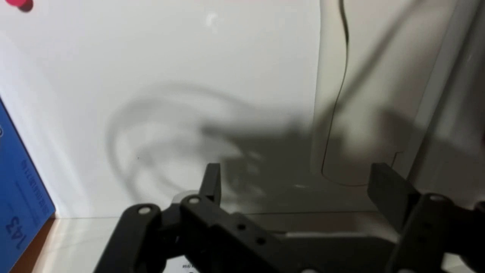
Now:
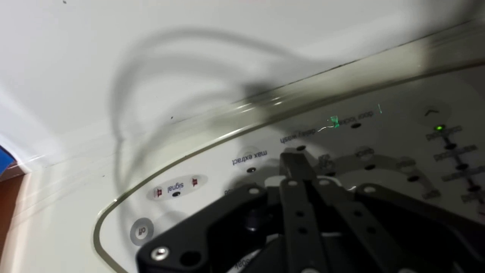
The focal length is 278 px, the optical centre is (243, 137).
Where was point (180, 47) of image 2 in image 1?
[185, 187]
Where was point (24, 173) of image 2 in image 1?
[55, 218]
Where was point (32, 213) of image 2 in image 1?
[59, 248]
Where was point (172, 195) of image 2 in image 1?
hidden
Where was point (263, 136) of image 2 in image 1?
hidden
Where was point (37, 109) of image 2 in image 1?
[91, 190]
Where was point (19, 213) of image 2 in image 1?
[49, 245]
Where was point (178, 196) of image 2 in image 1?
hidden
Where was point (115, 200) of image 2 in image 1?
hidden
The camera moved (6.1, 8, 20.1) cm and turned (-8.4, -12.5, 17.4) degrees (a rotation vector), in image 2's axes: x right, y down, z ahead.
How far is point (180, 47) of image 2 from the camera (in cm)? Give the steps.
Match in image 1: (185, 187)
Lens distortion: small
Corrected for the turn = (185, 187) rotated by (8.4, 12.5, -17.4) degrees = (257, 151)
Shift in y = 151 - 47 = 104 px
Pixels from centre = 151 - 137 = 14 px
Depth = (focal length * move down - pixels from centre * move ahead) / shift = (278 * 8 - 14 * 20.1) / 104 = (2224 - 281.4) / 104 = 1942.6 / 104 = 18.7 cm
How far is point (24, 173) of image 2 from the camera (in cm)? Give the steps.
Match in image 1: (55, 218)
Lens distortion: small
Corrected for the turn = (55, 218) rotated by (8.4, 12.5, -17.4) degrees = (159, 206)
Shift in x = 159 - 24 = 135 px
Pixels from centre = 159 - 243 = -84 px
Depth = (focal length * move right - pixels from centre * move ahead) / shift = (278 * 6.1 - (-84) * 20.1) / 135 = (1695.8 - (-1688.4)) / 135 = 3384.2 / 135 = 25.1 cm
